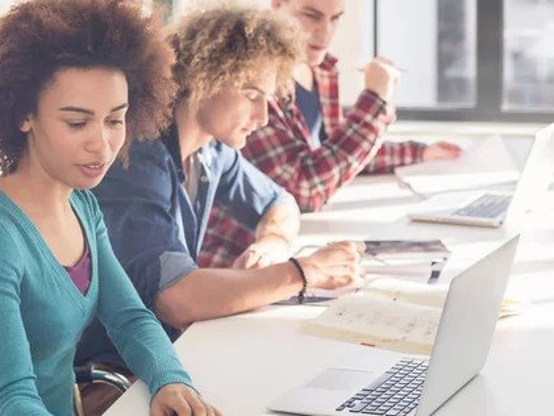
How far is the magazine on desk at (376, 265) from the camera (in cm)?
254.1
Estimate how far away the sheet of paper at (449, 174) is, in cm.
362.5
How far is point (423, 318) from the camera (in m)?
2.053
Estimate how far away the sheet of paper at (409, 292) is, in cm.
220.9
